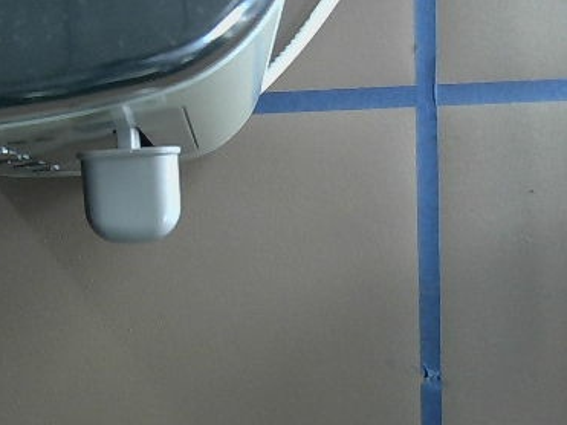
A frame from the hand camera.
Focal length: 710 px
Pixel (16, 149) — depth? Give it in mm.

200 mm

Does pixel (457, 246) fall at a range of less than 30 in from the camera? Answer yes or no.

yes

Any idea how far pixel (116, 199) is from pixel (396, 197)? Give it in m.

0.180 m

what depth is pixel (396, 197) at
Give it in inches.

13.6 in

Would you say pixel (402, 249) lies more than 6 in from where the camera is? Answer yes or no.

yes

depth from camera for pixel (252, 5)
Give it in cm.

15.6 cm

